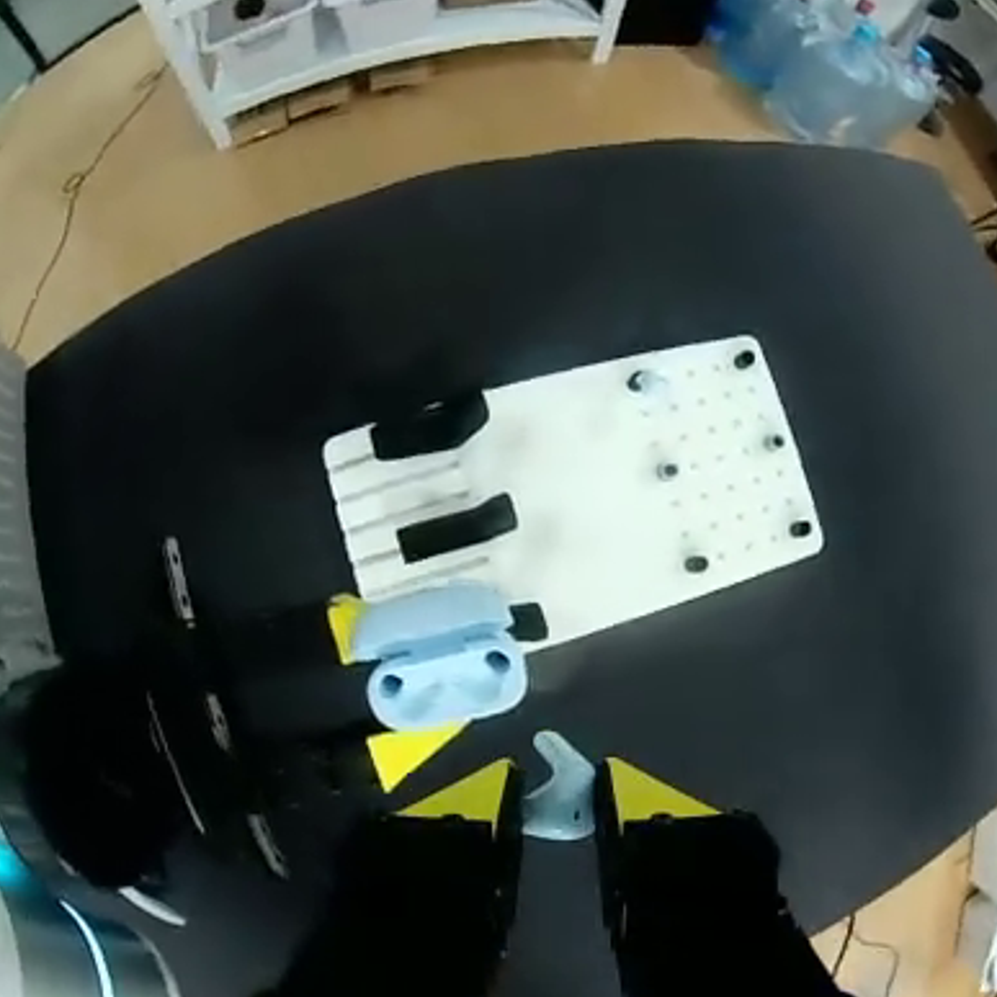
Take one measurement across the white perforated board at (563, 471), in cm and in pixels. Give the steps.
Physical size: about 15.6 cm
Edge pixels: (537, 380), (609, 624)
Size in pixels = sqrt((609 - 537)^2 + (624 - 380)^2) = 254 px
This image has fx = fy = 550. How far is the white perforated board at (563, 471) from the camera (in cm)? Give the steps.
Distance from the camera = focal length * physical size / size in pixels = 550 * 15.6 / 254 = 33.8 cm
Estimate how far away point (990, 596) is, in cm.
38.8
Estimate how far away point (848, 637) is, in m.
0.36
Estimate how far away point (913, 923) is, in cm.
114.7
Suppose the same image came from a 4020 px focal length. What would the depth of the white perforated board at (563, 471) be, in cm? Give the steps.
Distance from the camera = focal length * physical size / size in pixels = 4020 * 15.6 / 254 = 246.9 cm
